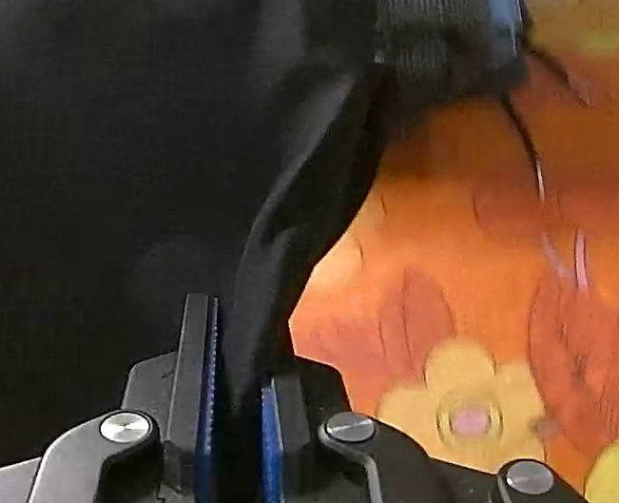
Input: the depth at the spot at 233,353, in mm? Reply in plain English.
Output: Relative to the camera, the spot at 233,353 sits at a depth of 106 millimetres.
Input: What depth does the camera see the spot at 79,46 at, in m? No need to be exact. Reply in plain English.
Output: The distance between the lens and the spot at 79,46 is 0.12 metres.
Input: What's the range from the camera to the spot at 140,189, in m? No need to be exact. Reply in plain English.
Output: The estimated depth of the spot at 140,189 from the camera is 0.13 metres.
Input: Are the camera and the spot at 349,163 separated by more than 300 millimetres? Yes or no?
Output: No.
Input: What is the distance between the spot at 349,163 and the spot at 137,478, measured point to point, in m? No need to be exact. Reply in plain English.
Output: Between the spot at 349,163 and the spot at 137,478, the distance is 0.08 metres.
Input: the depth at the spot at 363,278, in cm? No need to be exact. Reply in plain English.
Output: The spot at 363,278 is at a depth of 27 centimetres.
